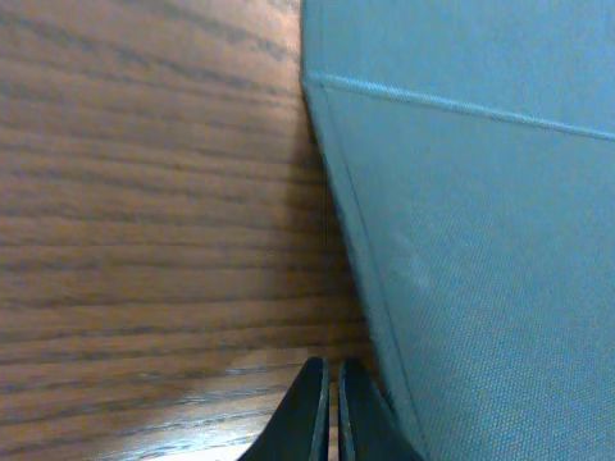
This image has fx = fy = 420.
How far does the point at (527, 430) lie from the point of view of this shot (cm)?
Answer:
approx. 8.8 centimeters
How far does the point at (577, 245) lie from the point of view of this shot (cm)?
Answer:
approx. 13.1 centimeters
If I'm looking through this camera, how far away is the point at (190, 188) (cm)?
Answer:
approx. 10.2 centimeters
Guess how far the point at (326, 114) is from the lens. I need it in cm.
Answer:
approx. 11.5 centimeters
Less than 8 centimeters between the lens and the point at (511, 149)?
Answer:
no
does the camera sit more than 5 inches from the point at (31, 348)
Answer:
no
